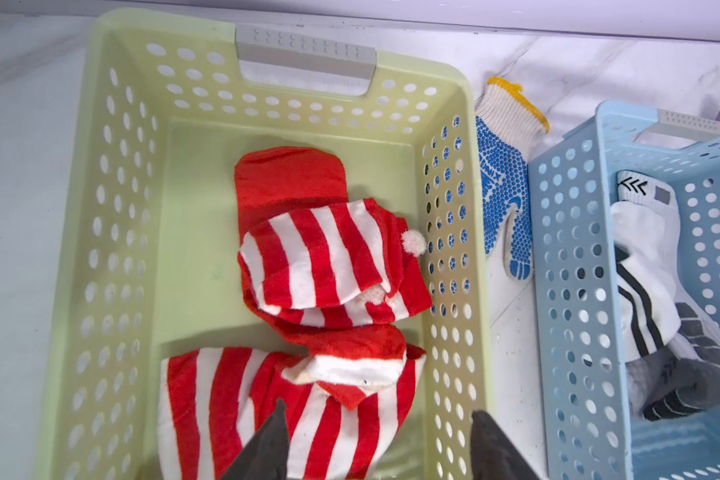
For a narrow frame that holds only half the photo, left or right, which half should go in so the part of the green basket seen at (124, 237) is included?
Left.
Which way should the green basket seen at (124, 237) slide to reach the farther side edge of the photo, left or right?
Right.
Would it be wrong to say the blue-dotted glove seen at (501, 188) is in the right half of the picture?
No.
Someone behind the camera is looking at the red-and-white striped socks seen at (324, 255). Which way should they turn their head to see the blue-dotted glove seen at (501, 188), left or right?
Right.
